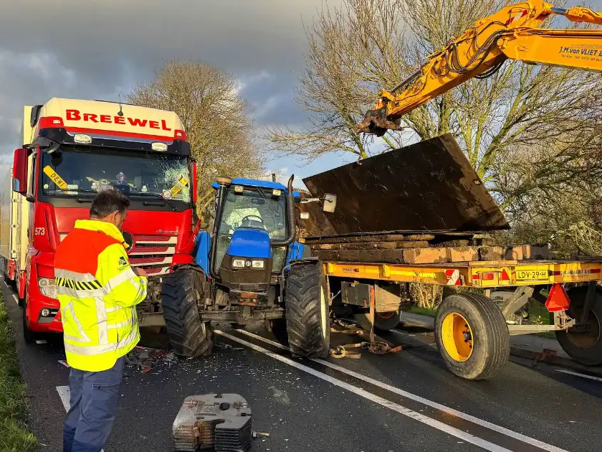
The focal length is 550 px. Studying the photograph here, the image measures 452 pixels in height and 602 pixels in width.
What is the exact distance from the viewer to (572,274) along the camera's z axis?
637 centimetres

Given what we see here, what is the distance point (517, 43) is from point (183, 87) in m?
22.4

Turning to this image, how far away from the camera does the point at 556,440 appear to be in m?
4.27

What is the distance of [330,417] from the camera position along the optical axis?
469cm

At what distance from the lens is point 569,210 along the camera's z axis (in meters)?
10.8

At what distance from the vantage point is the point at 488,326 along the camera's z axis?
18.8 feet

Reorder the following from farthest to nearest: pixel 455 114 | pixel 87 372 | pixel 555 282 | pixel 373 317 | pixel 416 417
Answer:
pixel 455 114
pixel 373 317
pixel 555 282
pixel 416 417
pixel 87 372

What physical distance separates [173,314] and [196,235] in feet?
6.23

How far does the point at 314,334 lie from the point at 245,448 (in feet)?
8.98

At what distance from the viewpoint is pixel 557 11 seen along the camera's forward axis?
548 cm

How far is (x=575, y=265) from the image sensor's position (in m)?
6.34

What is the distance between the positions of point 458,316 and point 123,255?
13.8 feet

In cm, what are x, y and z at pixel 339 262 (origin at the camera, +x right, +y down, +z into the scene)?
(54, 52, 789)

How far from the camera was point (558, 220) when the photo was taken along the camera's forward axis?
36.4 feet

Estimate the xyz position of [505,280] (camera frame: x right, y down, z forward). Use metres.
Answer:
(2.11, 0.56, 5.86)

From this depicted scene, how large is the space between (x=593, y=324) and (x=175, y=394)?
4979mm

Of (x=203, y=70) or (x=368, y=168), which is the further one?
(x=203, y=70)

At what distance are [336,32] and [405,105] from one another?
18.1ft

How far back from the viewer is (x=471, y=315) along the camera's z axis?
5.89 meters

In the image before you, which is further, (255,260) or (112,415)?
(255,260)

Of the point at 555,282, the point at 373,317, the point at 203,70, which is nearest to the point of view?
the point at 555,282

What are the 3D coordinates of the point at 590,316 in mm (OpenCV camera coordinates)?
(3472, 1091, 6873)
